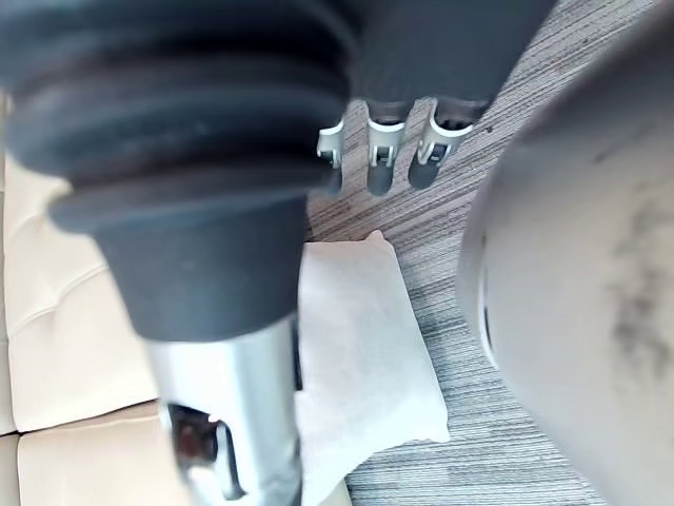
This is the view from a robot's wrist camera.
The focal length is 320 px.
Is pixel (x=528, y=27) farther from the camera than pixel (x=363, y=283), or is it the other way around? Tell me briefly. Given pixel (x=528, y=27) and pixel (x=363, y=283), the farther one from the lens is pixel (x=363, y=283).
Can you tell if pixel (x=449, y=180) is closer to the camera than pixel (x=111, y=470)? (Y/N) N.
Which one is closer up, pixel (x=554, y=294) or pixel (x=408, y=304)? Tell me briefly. Depth-wise, of pixel (x=554, y=294) and pixel (x=408, y=304), the nearer is pixel (x=554, y=294).
